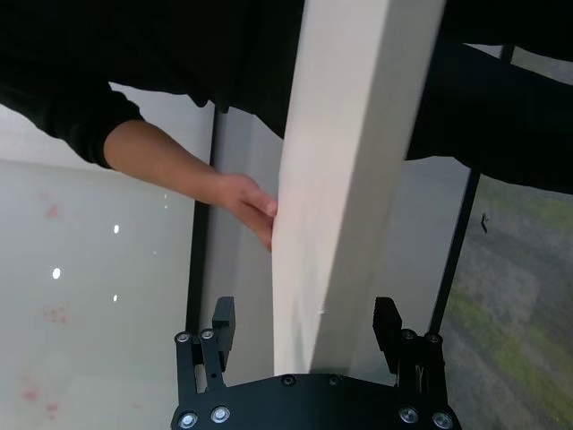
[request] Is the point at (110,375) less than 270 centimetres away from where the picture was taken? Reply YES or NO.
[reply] YES
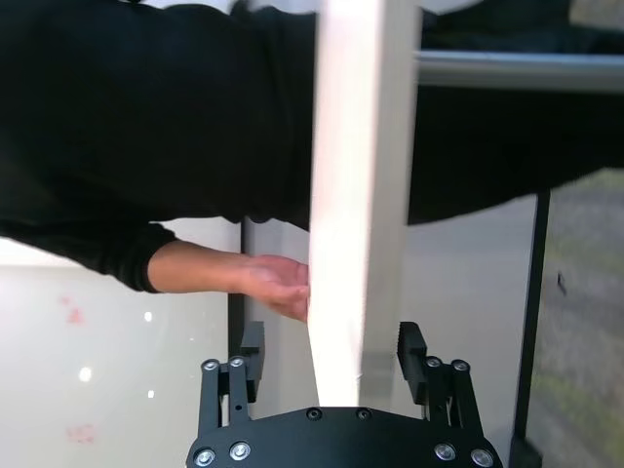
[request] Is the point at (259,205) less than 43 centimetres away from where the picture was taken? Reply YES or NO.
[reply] NO
